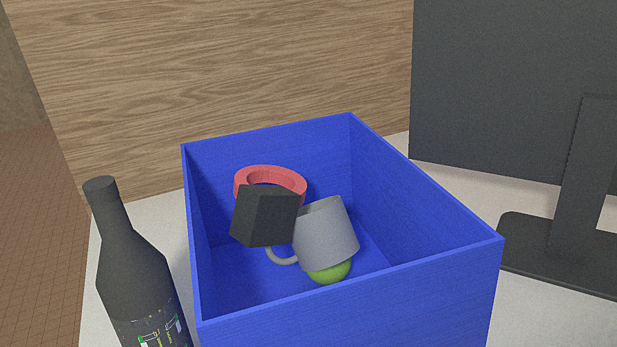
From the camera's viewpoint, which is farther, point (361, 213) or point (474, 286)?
point (361, 213)

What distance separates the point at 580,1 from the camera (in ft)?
1.738

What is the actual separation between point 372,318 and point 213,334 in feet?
0.494

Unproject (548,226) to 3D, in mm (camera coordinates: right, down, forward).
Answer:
(432, 95, 749)

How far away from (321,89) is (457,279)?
71.0 cm

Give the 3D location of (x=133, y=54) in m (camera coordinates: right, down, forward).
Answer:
(-0.356, -0.241, 0.845)

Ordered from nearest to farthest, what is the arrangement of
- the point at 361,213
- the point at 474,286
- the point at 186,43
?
the point at 474,286
the point at 361,213
the point at 186,43

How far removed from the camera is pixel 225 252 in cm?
77.0

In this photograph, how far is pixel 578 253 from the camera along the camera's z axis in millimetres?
651

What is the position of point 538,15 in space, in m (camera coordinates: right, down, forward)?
(0.309, -0.213, 0.560)

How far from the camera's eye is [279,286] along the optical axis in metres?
0.682

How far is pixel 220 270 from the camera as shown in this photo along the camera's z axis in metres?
0.726

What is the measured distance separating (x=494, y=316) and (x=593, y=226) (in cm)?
20.4

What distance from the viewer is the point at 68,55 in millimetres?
803

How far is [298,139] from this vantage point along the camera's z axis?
0.736 meters

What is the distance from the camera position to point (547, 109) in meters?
0.606

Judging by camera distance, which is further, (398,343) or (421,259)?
(398,343)

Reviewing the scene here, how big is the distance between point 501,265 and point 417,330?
0.312m

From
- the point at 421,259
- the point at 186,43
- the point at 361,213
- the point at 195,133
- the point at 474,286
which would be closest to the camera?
the point at 421,259

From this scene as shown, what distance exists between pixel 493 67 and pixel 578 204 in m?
0.239

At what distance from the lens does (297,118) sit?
1049 mm

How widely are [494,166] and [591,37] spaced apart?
228mm

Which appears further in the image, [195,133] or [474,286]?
[195,133]
